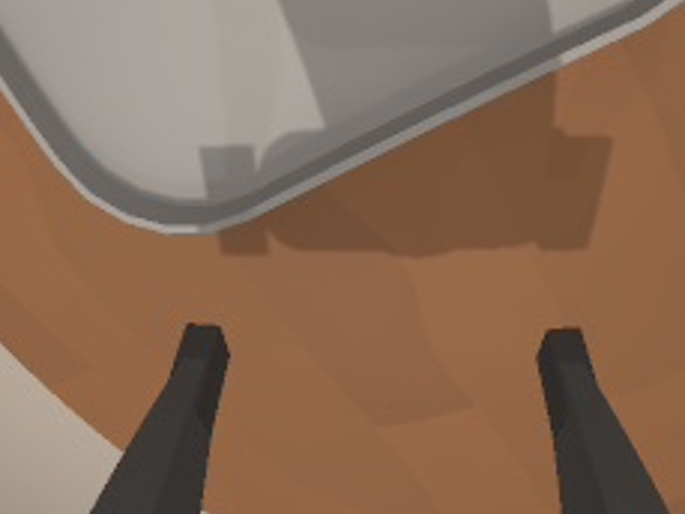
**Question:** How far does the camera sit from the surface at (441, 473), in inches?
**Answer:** The depth is 8.9 in.

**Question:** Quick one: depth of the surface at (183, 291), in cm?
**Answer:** Depth: 16.6 cm.

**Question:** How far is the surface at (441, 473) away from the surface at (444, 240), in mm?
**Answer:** Close to 131 mm.

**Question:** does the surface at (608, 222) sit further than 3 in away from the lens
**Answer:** Yes

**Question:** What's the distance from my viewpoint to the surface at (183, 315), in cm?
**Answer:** Somewhere near 17.2 cm.

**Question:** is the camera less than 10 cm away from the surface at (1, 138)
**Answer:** No

